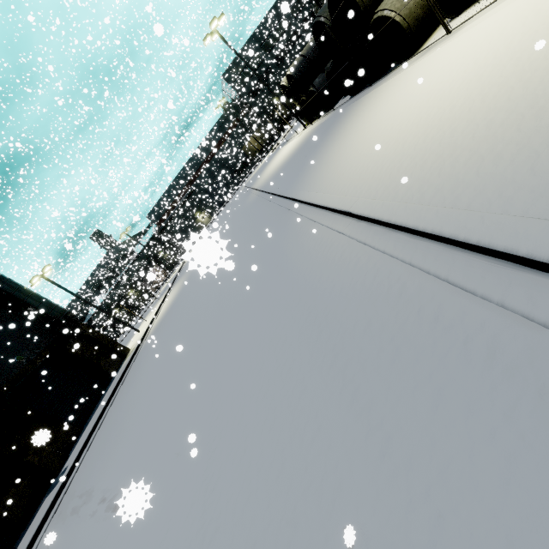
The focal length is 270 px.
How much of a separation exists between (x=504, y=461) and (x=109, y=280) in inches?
2952

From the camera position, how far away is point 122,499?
1.54 m

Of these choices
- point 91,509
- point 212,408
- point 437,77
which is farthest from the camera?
point 91,509

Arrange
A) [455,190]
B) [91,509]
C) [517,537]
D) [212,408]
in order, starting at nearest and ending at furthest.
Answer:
[517,537]
[455,190]
[212,408]
[91,509]

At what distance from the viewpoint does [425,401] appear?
243cm

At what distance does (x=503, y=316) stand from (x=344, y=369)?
1739 millimetres

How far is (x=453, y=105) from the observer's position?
4840 millimetres

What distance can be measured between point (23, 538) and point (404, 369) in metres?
16.9

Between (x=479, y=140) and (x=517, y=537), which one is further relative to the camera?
(x=479, y=140)

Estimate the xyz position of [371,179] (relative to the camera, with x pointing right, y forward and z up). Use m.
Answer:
(2.01, 5.67, 1.96)

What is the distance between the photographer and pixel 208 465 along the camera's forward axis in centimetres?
448

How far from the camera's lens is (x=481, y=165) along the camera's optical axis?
3.34 metres

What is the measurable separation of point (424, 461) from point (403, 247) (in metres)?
2.58

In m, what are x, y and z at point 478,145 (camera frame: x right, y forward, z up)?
(2.69, 3.62, 1.70)

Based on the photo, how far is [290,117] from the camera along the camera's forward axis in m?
53.7

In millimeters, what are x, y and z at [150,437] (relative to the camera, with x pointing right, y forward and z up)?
(-3339, 7395, -4402)

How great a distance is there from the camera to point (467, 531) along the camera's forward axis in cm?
177

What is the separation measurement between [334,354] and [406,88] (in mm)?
7939

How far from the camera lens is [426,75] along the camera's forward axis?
6.97 m

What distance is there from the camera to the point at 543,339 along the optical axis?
2053 millimetres

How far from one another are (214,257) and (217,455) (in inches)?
182

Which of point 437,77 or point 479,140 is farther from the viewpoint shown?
point 437,77

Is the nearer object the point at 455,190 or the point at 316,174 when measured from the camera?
the point at 455,190
